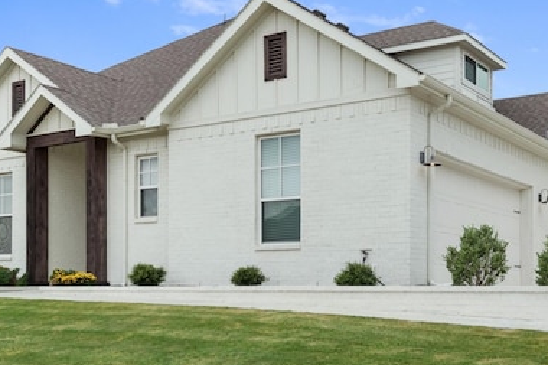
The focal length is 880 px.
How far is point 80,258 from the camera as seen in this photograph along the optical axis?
21.3 meters

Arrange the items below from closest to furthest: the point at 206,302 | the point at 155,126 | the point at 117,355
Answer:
1. the point at 117,355
2. the point at 206,302
3. the point at 155,126

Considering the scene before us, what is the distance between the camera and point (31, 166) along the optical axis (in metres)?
20.5

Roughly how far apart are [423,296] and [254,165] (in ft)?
16.0

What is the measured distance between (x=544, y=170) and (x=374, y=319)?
36.6 feet

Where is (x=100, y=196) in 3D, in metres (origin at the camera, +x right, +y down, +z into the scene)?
(-3.83, 0.31, 19.51)

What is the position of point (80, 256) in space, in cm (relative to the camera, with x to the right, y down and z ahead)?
(-464, 176, 2126)

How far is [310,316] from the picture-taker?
41.6ft

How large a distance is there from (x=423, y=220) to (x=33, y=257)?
31.3ft

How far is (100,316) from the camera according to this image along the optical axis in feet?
43.4

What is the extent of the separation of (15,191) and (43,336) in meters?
10.3

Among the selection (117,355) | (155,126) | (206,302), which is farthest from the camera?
(155,126)

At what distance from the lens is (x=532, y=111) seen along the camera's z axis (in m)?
26.1

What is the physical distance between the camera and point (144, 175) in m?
19.3

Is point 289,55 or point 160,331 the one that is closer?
point 160,331

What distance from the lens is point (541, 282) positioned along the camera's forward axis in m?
14.2

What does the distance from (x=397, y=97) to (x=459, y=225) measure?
11.7 feet

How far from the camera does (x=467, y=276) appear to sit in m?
14.5

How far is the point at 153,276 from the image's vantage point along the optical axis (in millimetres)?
18200

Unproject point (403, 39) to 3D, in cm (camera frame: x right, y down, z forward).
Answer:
(309, -342, 2079)

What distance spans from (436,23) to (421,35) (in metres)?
1.12

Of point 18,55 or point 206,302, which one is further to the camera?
point 18,55
